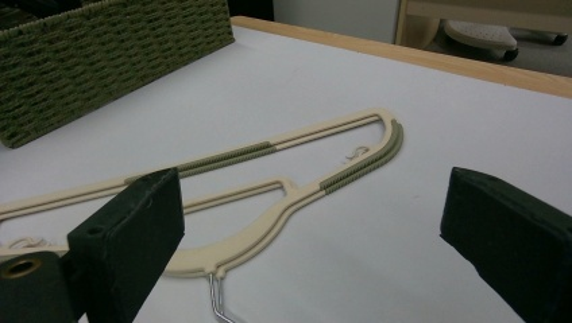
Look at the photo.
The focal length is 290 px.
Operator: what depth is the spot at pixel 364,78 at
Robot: That's 39.2 centimeters.
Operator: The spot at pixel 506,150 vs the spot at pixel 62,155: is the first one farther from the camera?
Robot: no
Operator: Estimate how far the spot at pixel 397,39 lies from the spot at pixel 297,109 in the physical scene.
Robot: The distance is about 130.8 centimeters.
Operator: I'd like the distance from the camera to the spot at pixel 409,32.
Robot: Close to 146.9 centimeters.
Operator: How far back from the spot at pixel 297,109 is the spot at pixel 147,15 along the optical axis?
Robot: Just about 5.6 centimeters.
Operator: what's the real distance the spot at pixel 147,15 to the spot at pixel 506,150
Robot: Around 46.8 centimeters, point to point.
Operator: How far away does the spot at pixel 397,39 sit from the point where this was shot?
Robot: 142.6 centimeters from the camera.
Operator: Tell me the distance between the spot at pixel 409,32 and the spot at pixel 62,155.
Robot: Just about 157.2 centimeters.
